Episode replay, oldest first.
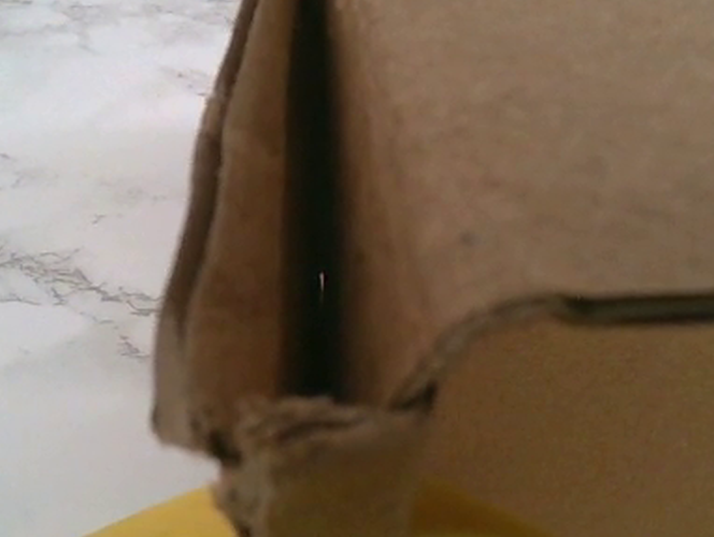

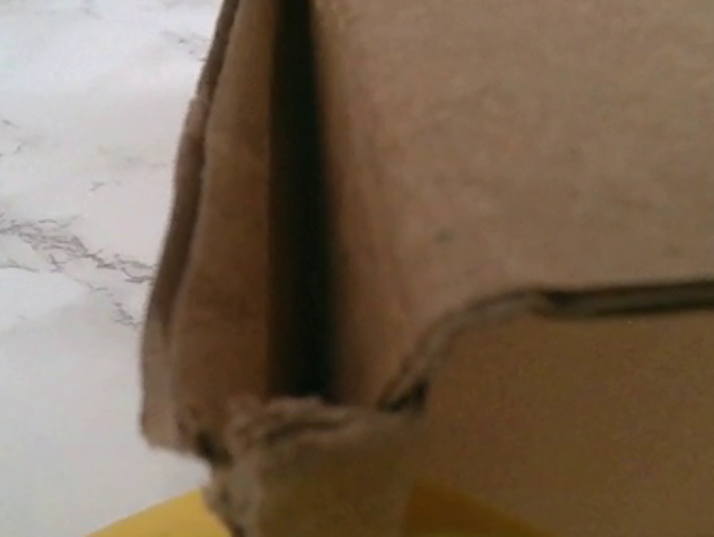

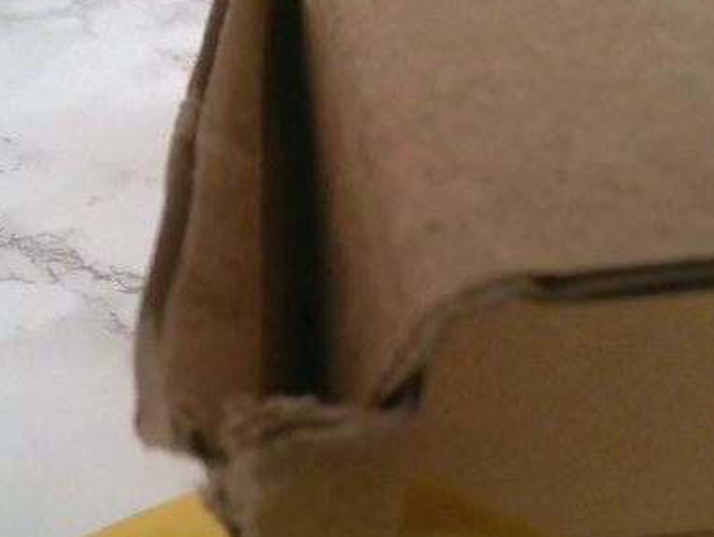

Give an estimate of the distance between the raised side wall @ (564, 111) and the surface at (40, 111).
28.0 cm
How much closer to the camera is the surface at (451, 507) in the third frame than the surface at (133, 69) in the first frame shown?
21.8 cm
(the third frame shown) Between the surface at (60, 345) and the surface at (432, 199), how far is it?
20.4 cm
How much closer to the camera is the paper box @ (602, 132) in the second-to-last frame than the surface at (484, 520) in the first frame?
2.9 cm
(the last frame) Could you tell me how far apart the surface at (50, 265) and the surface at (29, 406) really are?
5.2 cm
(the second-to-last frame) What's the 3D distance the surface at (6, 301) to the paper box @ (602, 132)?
21.6 cm
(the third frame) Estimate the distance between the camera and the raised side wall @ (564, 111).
4.9 cm
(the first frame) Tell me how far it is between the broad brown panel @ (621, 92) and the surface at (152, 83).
27.0 cm
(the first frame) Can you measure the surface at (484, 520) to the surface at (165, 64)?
26.6 cm
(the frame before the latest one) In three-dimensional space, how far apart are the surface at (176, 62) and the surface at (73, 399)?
14.4 cm
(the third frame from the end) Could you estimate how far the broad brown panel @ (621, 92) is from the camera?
4.9 cm
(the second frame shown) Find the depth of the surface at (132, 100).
27.4 cm
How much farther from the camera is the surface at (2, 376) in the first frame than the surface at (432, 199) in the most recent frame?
16.4 cm
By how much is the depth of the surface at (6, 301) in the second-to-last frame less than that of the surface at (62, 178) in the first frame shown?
3.6 cm
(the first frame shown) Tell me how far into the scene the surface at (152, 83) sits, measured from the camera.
29.1 cm
